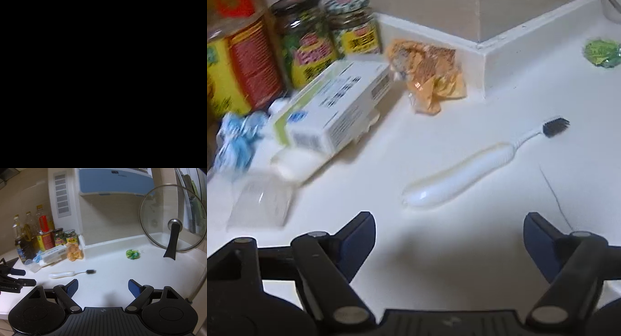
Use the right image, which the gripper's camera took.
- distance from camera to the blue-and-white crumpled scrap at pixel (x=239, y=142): 33 centimeters
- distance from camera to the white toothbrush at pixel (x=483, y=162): 28 centimeters
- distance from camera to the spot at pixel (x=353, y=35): 40 centimeters
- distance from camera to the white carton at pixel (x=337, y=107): 28 centimeters
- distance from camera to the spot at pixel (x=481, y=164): 28 centimeters
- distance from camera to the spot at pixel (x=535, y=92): 36 centimeters
